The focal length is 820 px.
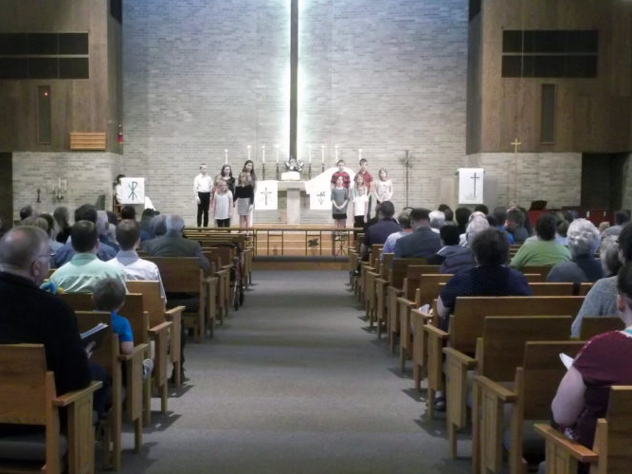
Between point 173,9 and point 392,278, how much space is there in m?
13.9

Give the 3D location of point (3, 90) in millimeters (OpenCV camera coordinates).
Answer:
(-6879, -3221, 17839)

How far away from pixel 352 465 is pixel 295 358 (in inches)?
109

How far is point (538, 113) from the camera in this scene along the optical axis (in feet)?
58.4

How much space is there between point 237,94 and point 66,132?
13.7 ft

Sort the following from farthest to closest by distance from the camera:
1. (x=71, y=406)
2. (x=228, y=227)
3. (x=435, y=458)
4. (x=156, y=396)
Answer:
(x=228, y=227), (x=156, y=396), (x=435, y=458), (x=71, y=406)

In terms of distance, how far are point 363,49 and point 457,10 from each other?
239 cm

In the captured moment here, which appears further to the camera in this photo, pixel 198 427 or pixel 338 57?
pixel 338 57

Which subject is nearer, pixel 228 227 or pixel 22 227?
pixel 22 227

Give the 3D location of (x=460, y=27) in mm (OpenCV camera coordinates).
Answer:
(3439, -4980, 19396)

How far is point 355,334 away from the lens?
832 cm

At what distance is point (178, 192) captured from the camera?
19.5m

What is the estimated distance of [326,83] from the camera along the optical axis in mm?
19568

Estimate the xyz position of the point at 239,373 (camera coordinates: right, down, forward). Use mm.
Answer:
(-602, 1075, 6390)

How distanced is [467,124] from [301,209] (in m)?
4.41

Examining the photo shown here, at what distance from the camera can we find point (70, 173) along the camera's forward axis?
1757 cm

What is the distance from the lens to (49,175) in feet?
57.8

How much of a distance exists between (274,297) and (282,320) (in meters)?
1.96

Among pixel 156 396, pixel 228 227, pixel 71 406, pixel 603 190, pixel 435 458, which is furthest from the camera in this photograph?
pixel 603 190

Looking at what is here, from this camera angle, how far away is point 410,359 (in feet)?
22.9

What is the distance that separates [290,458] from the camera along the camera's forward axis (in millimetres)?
4323

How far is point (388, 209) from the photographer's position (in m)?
9.61
